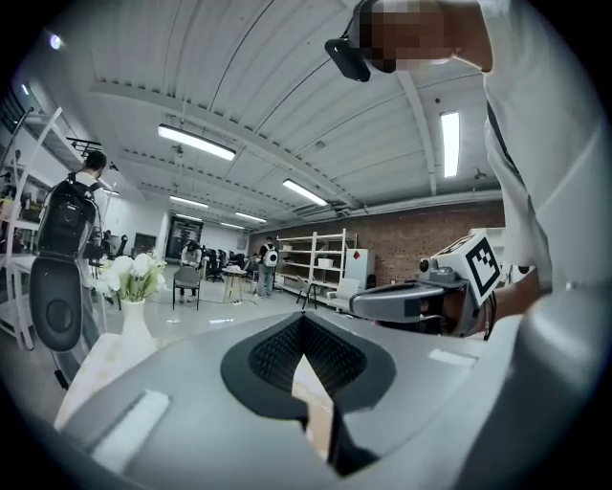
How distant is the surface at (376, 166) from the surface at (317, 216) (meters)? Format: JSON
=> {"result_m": 2.59}
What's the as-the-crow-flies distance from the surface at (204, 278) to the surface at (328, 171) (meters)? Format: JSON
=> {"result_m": 5.17}
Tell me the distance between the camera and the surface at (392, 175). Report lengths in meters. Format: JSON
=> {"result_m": 2.44}
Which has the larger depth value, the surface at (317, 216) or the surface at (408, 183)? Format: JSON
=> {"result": "surface at (317, 216)"}
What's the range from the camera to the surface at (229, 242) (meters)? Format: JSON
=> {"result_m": 5.58}
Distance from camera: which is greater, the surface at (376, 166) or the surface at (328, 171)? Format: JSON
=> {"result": "surface at (328, 171)"}
